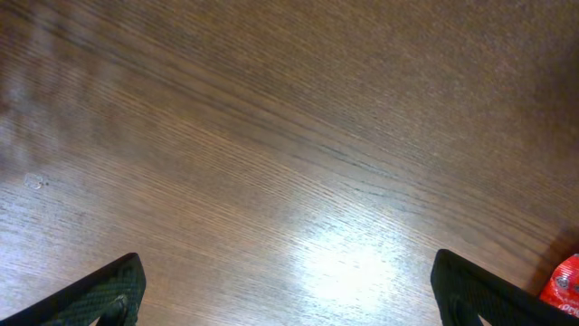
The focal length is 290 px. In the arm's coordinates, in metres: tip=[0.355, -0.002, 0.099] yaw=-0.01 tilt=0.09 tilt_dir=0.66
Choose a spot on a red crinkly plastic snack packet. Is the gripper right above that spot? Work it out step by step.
Red crinkly plastic snack packet: at (559, 294)
Spot straight below the gripper: (278, 150)
Gap right in the picture ≈ 0.237 m
Gap up in the picture ≈ -0.128 m
Picture right, in the arm's axes = (cos(yaw), sin(yaw)) = (cos(-0.01), sin(-0.01)) = (1.000, -0.010)
Picture up, in the arm's axes = (-sin(yaw), cos(yaw)) = (0.010, 1.000)
Move = gap right × picture right + gap up × picture up = 0.237 × (1.000, -0.010) + (-0.128) × (0.010, 1.000) = (0.236, -0.130) m
Target = tip + move = (0.355, -0.002) + (0.236, -0.130) = (0.591, -0.132) m
Distance to move = √(0.236² + (-0.130)²) = 0.269 m
Lined up (within 0.02 m)? 0.269 ≥ 0.02, so no
